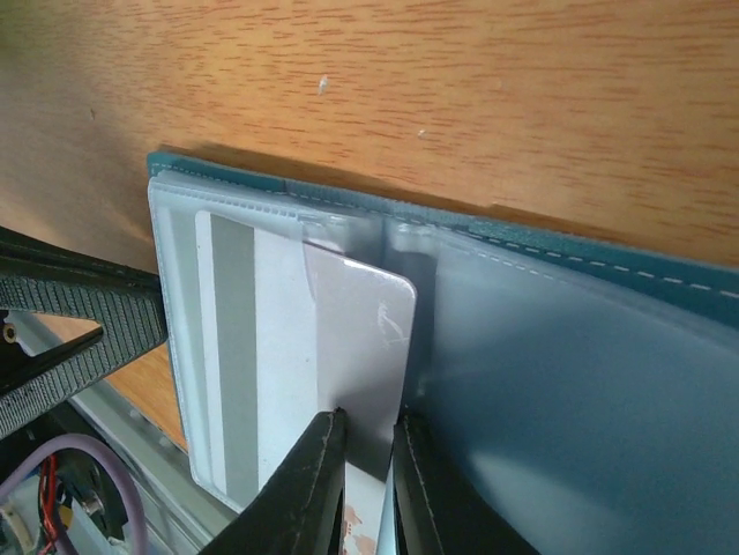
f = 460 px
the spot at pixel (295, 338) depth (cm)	9
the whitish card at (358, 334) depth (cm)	8
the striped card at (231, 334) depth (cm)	11
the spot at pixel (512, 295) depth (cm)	7
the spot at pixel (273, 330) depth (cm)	10
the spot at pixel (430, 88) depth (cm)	7
